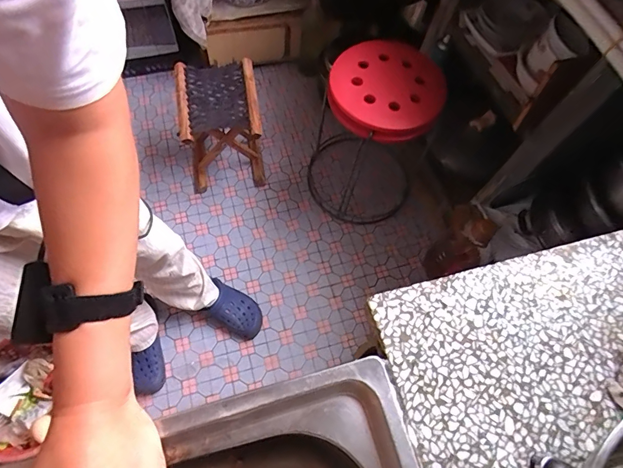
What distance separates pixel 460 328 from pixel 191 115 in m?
0.990

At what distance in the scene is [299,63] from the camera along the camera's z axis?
5.085ft

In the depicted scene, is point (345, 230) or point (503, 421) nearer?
point (503, 421)

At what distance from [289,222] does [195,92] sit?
508 millimetres

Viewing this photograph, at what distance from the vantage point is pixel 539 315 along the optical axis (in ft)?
1.359

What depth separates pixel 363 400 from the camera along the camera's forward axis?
368 millimetres

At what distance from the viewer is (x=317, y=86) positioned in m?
1.524

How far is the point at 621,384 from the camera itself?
385mm

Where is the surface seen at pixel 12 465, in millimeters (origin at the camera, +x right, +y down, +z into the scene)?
(-255, 197, 334)

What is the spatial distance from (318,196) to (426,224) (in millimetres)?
388

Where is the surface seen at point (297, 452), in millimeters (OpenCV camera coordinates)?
(-17, 268, 479)

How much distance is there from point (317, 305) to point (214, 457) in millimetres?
741

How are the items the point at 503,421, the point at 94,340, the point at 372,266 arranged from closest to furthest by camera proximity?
the point at 94,340
the point at 503,421
the point at 372,266

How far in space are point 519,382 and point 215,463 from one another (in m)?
0.368

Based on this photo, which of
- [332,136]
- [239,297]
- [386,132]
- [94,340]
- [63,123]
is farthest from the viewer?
[332,136]

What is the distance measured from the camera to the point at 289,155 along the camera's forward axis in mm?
1437

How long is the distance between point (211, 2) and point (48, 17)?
129.3cm

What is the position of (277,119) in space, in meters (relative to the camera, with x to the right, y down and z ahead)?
(-0.136, -0.450, 1.522)

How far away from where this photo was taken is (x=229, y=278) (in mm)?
1225

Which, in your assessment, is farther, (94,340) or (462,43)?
(462,43)

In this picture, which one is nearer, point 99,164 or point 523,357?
point 99,164

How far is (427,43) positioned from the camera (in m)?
1.372

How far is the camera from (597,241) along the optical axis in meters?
0.456
